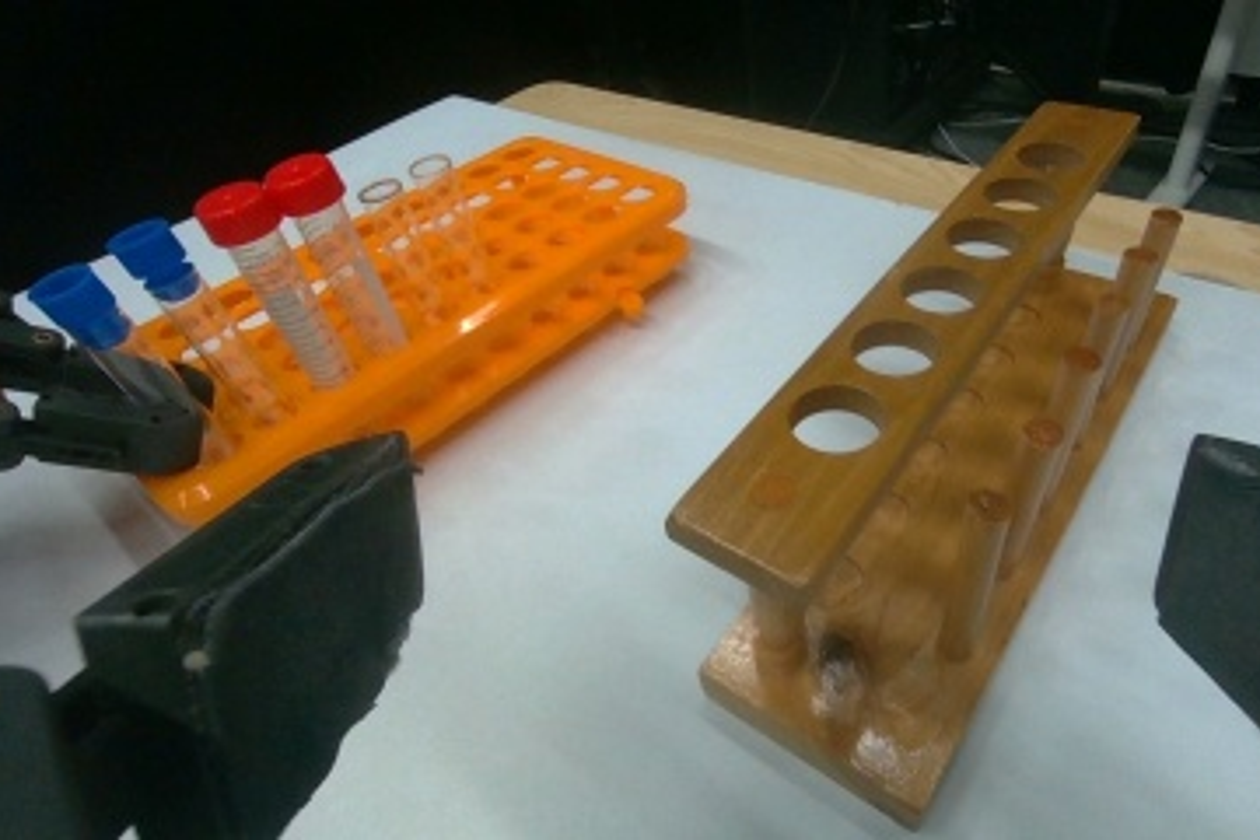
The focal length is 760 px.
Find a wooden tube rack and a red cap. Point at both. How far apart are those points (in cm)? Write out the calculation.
Wooden tube rack: at (887, 586), depth ≈ 22.5 cm
Red cap: at (239, 218), depth ≈ 21.9 cm
Offset in the image plane ≈ 21.7 cm
Depth offset = 22.5 - 21.9 = 0.6 cm
Total distance = sqrt(offset in the image plane^2 + depth offset^2) = sqrt(21.7^2 + 0.6^2) = 21.7 cm
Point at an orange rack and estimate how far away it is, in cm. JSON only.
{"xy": [579, 243], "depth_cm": 32.6}
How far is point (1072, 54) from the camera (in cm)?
152.6
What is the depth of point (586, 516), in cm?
27.8
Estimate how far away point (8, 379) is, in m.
0.23
